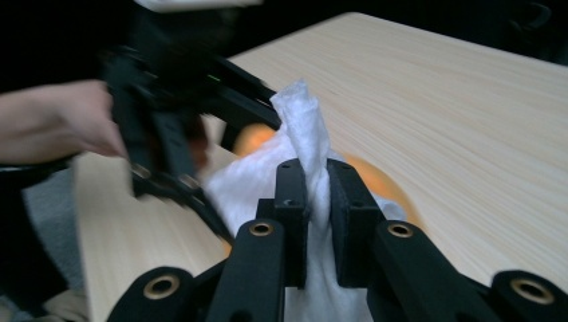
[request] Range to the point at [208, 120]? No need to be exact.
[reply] roughly 41 cm
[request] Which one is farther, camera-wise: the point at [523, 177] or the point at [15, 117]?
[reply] the point at [523, 177]
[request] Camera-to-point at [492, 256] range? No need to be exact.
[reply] roughly 22 cm
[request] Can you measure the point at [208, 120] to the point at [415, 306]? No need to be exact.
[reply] roughly 39 cm
